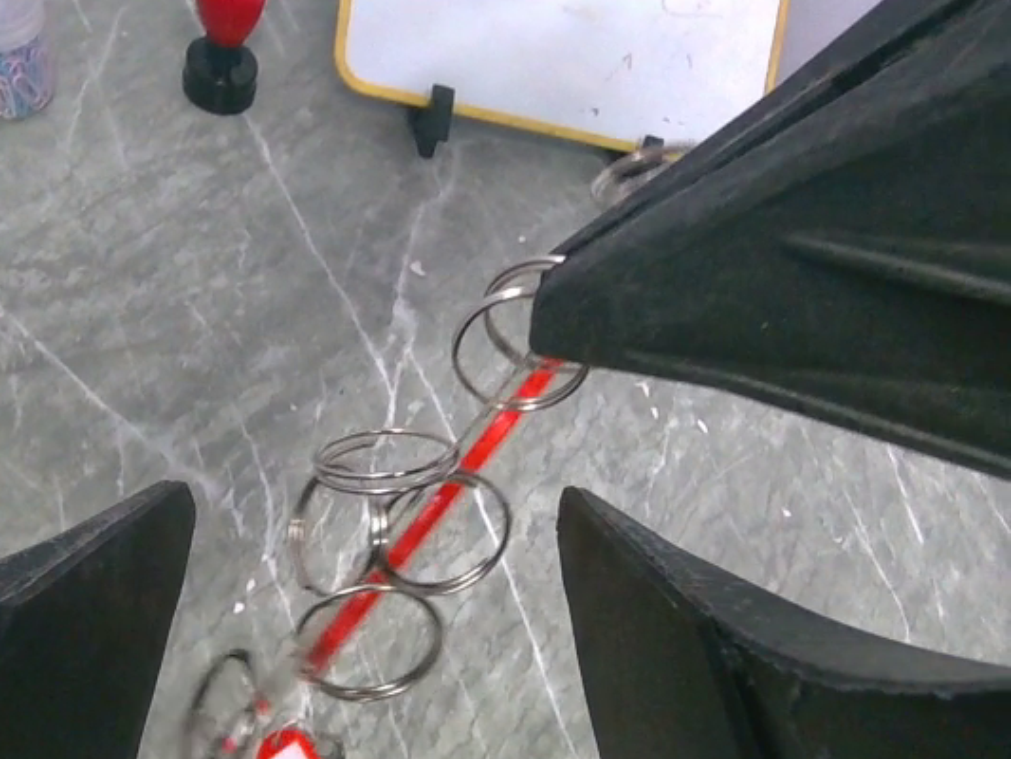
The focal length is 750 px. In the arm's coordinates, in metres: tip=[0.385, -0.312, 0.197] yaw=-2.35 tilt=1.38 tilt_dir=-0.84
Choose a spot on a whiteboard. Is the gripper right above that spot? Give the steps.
Whiteboard: at (596, 50)
Spot straight below the gripper: (280, 668)
Gap right in the picture: about 0.156 m
Gap up in the picture: about 0.370 m
Picture right, in the arm's axes = (cos(yaw), sin(yaw)) = (cos(-2.35), sin(-2.35)) = (-0.703, -0.711)
Picture up, in the arm's axes = (-sin(yaw), cos(yaw)) = (0.711, -0.703)
Move = gap right * picture right + gap up * picture up = 0.156 * (-0.703, -0.711) + 0.370 * (0.711, -0.703) = (0.153, -0.371) m
Target = tip + move = (0.385, -0.312) + (0.153, -0.371) = (0.538, -0.683) m
Distance to move = sqrt(0.153^2 + (-0.371)^2) = 0.401 m
Lined up (within 0.02 m)? 0.401 >= 0.02, so no
